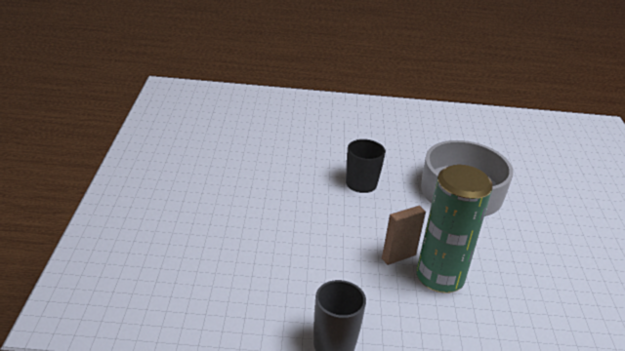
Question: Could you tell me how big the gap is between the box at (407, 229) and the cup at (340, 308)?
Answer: 105 millimetres.

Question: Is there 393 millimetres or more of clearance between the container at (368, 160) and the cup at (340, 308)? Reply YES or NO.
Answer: NO.

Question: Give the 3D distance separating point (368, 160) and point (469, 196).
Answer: 198 millimetres.

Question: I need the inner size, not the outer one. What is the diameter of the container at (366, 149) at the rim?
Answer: 42 millimetres.

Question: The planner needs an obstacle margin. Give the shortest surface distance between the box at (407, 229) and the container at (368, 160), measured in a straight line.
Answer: 106 millimetres.

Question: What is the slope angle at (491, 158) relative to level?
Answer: 88°.

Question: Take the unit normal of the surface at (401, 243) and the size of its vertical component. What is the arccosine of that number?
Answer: 90°.

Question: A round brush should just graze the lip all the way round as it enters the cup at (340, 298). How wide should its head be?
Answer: 41 millimetres.

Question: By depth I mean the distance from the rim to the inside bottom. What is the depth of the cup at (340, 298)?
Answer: 61 millimetres.

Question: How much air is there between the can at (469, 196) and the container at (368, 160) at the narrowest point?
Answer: 130 millimetres.

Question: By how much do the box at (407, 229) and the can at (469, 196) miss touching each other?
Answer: 13 millimetres.

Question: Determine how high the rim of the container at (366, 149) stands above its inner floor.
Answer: 46 millimetres.

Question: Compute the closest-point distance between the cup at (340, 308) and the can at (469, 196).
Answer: 104 millimetres.

